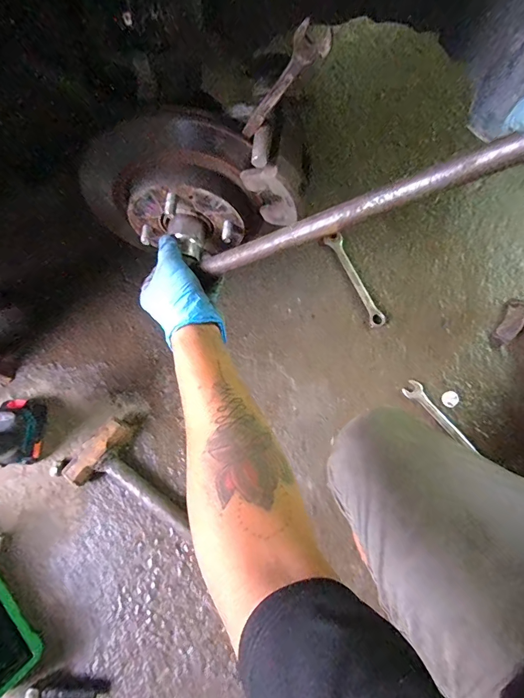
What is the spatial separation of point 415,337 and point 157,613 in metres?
0.663

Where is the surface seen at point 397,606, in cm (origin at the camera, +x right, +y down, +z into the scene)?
(13.8, 26.2, 40.6)

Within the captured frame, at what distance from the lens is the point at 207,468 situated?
0.303m

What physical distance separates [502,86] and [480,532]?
47.8 cm

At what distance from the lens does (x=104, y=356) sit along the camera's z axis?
791mm

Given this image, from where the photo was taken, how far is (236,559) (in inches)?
10.24

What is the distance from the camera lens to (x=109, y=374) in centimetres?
78.0

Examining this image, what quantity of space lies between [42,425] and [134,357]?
0.676ft

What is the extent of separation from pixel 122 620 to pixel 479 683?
1.739ft

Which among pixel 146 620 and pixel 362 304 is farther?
pixel 362 304

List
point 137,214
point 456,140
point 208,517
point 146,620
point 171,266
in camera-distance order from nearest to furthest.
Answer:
point 208,517 → point 171,266 → point 137,214 → point 456,140 → point 146,620

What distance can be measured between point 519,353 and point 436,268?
225 millimetres

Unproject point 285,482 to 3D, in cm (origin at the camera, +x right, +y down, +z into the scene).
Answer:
(1.8, 10.2, 30.7)

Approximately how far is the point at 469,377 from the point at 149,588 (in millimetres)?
676

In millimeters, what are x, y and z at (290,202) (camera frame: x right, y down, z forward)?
(31, -158, 431)

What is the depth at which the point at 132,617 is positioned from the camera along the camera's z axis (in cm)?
64.6

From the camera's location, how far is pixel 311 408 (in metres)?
0.744

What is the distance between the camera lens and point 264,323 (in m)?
0.792

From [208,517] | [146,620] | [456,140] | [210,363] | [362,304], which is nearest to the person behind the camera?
[208,517]

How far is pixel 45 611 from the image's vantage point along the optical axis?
2.152ft

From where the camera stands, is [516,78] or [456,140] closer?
[516,78]

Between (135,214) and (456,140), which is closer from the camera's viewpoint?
(135,214)

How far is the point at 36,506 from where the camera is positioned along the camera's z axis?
2.325ft
